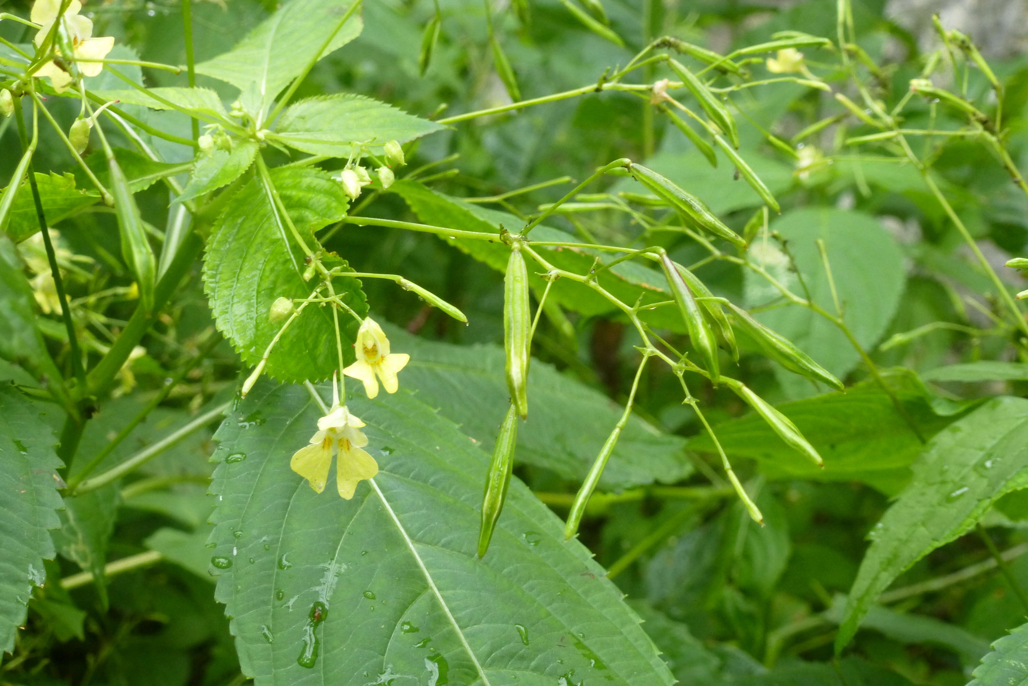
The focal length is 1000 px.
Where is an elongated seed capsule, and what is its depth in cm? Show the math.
Location: (516, 328)
Edges: (514, 244), (522, 418)
Span in the image = sqrt((522 - 514)^2 + (418 - 244)^2) = 174 px
Actual span ≈ 1.8 cm
Distance from the camera = focal length * actual span / span in the image = 1000 * 1.8 / 174 = 10.3 cm
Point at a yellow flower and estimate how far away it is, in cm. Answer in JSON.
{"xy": [333, 444], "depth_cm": 11.5}
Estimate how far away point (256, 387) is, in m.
0.134
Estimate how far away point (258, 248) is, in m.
0.122
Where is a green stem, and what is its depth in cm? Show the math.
Location: (49, 248)
Edges: (21, 108), (82, 387)
Span in the image = sqrt((82 - 21)^2 + (387 - 108)^2) = 286 px
Actual span ≈ 3.5 cm
Distance from the camera = focal length * actual span / span in the image = 1000 * 3.5 / 286 = 12.2 cm
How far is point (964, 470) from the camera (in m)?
0.135
